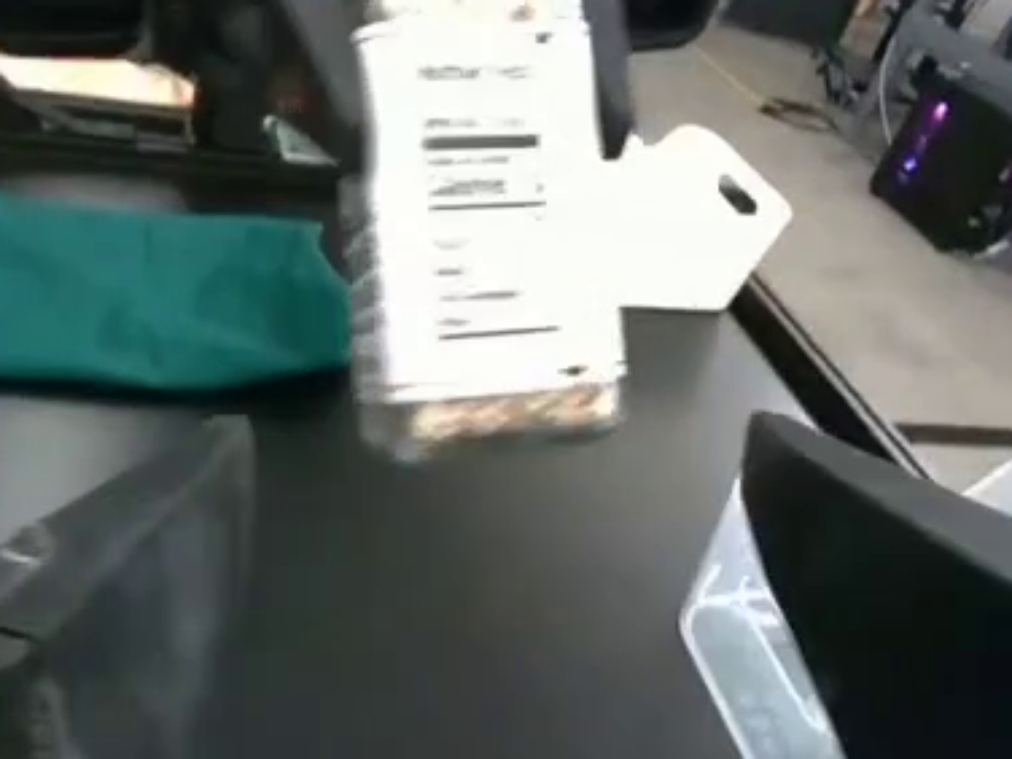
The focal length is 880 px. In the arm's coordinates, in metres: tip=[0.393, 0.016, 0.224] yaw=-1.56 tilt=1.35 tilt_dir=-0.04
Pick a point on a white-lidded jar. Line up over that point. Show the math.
White-lidded jar: pixel (488, 335)
Going straight down, the gripper lands: below the image
Error right in the image ~ -0.001 m
Error up in the image ~ 0.037 m
Image right, in the arm's axes = (cos(yaw), sin(yaw)) = (cos(-1.56), sin(-1.56)) = (0.011, -1.000)
Image up, in the arm's axes = (-sin(yaw), cos(yaw)) = (1.000, 0.011)
Move = error right * image right + error up * image up = -0.001 * (0.011, -1.000) + 0.037 * (1.000, 0.011) = (0.037, 0.001) m
New position = tip + move = (0.393, 0.016) + (0.037, 0.001) = (0.430, 0.017) m
Length of the move = sqrt(0.037**2 + 0.001**2) = 0.037 m
Lined up to begin with (within 0.02 m)? 0.037 >= 0.02, so no
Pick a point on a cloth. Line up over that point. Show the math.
Cloth: pixel (22, 289)
Going straight down, the gripper lands: below the image
Error right in the image ~ -0.184 m
Error up in the image ~ 0.302 m
Image right, in the arm's axes = (cos(yaw), sin(yaw)) = (cos(-1.56), sin(-1.56)) = (0.011, -1.000)
Image up, in the arm's axes = (-sin(yaw), cos(yaw)) = (1.000, 0.011)
Move = error right * image right + error up * image up = -0.184 * (0.011, -1.000) + 0.302 * (1.000, 0.011) = (0.300, 0.187) m
New position = tip + move = (0.393, 0.016) + (0.300, 0.187) = (0.693, 0.203) m
Length of the move = sqrt(0.300**2 + 0.187**2) = 0.354 m
Lined up to begin with (within 0.02 m)? 0.354 >= 0.02, so no
